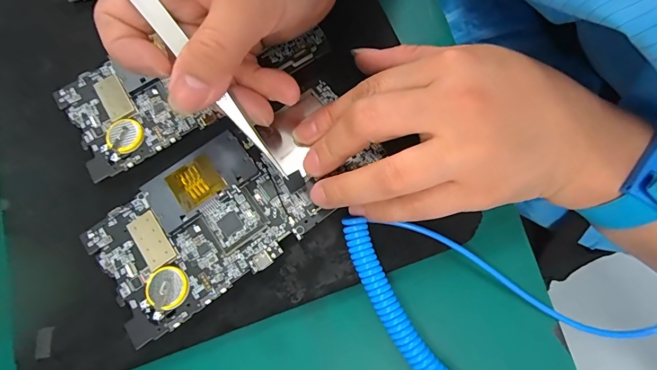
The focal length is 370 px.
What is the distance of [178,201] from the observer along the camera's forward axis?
19.5 centimetres

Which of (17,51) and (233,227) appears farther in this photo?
(17,51)

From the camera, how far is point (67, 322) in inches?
7.60

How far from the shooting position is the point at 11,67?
0.230 meters

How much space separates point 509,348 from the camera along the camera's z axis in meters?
0.181

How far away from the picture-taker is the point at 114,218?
0.648 ft

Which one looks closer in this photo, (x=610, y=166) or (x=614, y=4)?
(x=614, y=4)

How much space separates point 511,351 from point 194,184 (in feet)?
0.601

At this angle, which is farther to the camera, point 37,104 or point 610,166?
point 37,104

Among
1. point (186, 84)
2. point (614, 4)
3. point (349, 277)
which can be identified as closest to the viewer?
point (614, 4)

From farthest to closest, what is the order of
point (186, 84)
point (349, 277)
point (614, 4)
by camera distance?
point (349, 277)
point (186, 84)
point (614, 4)

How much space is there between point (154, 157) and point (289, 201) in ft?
0.275

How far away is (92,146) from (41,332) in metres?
0.102

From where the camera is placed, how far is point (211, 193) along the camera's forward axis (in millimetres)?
196

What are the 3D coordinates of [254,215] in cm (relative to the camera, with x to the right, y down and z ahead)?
(-3.9, 1.6, 19.4)

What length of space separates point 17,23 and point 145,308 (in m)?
0.204

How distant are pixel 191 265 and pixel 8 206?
4.73 inches

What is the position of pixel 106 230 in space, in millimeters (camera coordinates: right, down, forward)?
(-118, 24, 195)

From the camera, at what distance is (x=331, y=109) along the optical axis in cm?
19.2

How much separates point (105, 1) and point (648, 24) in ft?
0.679

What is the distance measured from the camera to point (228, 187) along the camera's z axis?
7.74 inches

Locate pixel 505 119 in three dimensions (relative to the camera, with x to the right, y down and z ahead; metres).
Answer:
(0.077, -0.028, 0.160)

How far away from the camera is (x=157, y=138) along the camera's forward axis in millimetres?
210
